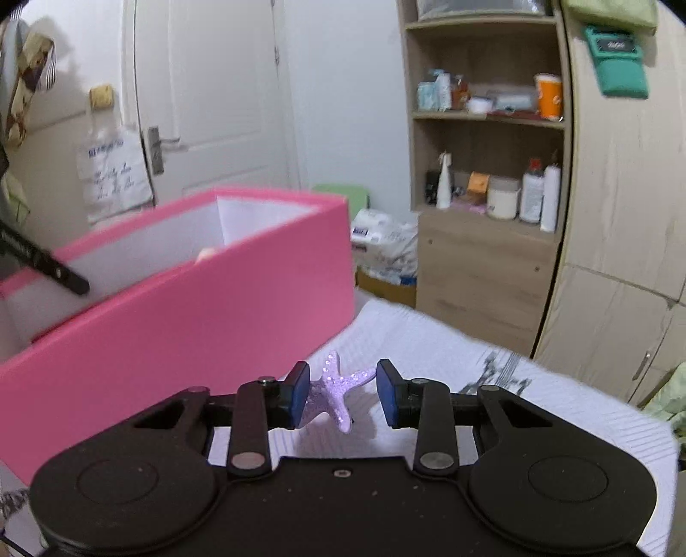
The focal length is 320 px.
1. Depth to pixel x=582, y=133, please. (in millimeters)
The z-distance from the camera to pixel x=582, y=133 is 518 mm.
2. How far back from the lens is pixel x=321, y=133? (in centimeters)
Pixel x=321, y=133 sits 142.9 cm from the camera.
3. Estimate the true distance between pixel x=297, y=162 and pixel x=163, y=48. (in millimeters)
The actual distance between pixel x=297, y=162 and pixel x=163, y=48 is close to 937 mm.
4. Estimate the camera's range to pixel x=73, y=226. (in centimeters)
Relative to the camera, pixel x=73, y=226 sits at a depth of 84.5 cm.
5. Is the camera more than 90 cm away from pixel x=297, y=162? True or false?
true
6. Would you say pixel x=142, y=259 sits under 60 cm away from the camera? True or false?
true
